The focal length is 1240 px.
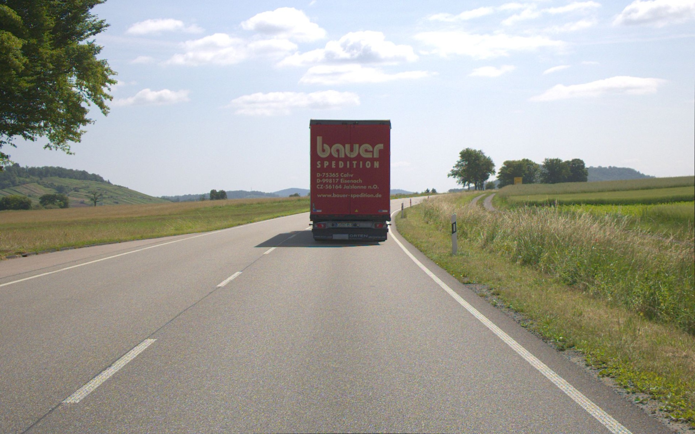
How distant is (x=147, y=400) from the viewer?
9.28m

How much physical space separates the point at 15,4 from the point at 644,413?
26.3 metres

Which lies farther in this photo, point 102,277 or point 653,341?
point 102,277

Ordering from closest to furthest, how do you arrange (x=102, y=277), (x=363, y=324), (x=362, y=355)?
(x=362, y=355)
(x=363, y=324)
(x=102, y=277)

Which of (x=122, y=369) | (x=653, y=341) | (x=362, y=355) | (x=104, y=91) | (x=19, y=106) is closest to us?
(x=122, y=369)

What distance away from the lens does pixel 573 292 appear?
20.1 metres

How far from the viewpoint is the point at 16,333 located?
46.1ft

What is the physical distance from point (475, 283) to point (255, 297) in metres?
5.03

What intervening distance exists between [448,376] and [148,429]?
334 cm

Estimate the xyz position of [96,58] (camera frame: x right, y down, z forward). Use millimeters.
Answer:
(-7438, -4581, 37021)

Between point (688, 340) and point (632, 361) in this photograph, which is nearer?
point (632, 361)

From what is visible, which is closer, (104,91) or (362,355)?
(362,355)

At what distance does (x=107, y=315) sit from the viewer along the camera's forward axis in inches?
622

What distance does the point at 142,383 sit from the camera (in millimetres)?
10211

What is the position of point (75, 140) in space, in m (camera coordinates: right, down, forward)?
(-9.45, -2.50, 43.44)

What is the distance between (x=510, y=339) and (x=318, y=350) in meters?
2.35

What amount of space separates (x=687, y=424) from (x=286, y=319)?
25.2 feet

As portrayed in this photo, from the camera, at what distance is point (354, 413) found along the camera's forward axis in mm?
8814

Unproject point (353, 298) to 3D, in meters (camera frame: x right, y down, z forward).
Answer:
(0.12, 1.29, 18.62)

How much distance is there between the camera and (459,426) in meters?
8.38

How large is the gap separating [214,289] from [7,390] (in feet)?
34.5

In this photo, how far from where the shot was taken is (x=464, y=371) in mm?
10879

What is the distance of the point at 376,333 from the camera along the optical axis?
13.9 meters
